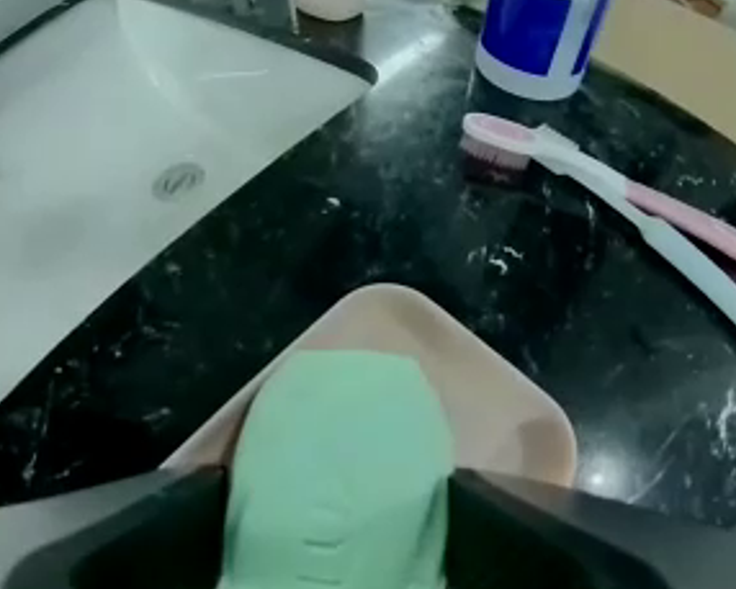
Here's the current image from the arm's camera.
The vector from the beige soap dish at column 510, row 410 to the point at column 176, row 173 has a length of 0.379 meters.
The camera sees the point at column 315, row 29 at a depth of 0.230 meters.
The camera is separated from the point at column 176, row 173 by 0.360 meters.
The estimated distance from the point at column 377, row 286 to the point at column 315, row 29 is 0.203 meters.
